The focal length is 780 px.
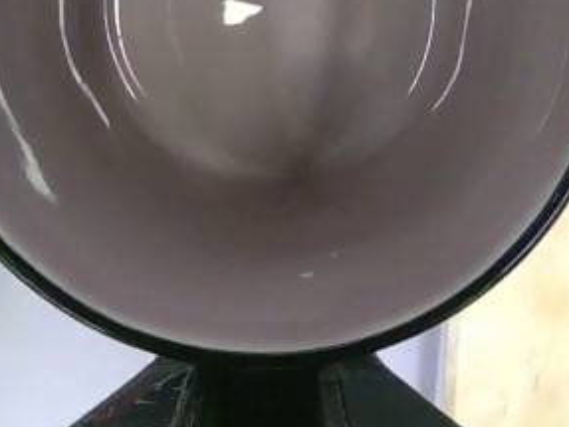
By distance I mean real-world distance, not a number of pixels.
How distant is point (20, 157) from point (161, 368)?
3.4cm

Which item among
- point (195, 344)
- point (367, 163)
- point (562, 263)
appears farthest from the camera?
point (562, 263)

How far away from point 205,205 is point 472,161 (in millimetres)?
42

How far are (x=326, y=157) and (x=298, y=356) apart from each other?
3.9 centimetres

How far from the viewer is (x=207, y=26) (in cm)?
12.6

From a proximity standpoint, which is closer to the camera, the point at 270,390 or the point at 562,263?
the point at 270,390

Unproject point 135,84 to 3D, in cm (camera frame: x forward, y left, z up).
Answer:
(12.7, 2.4, 2.1)

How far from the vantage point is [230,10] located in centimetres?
12.6

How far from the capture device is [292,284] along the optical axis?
0.109m

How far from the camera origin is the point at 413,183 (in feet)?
0.379

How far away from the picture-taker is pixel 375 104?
0.126 metres

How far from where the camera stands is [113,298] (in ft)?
0.328

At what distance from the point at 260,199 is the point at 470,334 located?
0.596 feet

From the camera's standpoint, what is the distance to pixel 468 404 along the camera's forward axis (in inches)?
11.27

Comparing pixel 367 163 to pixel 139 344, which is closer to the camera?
pixel 139 344

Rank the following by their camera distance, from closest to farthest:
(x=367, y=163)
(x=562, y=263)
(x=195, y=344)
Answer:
(x=195, y=344) < (x=367, y=163) < (x=562, y=263)

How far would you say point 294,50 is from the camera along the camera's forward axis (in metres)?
0.126

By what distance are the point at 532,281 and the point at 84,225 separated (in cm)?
21.6

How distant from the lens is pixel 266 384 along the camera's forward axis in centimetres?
11.2

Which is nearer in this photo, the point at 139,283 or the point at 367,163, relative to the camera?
the point at 139,283

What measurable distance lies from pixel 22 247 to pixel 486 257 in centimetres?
5.8

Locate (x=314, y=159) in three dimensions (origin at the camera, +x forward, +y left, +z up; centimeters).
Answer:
(12.8, -0.5, 0.9)

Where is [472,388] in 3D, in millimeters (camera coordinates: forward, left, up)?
(286, -70, -65)
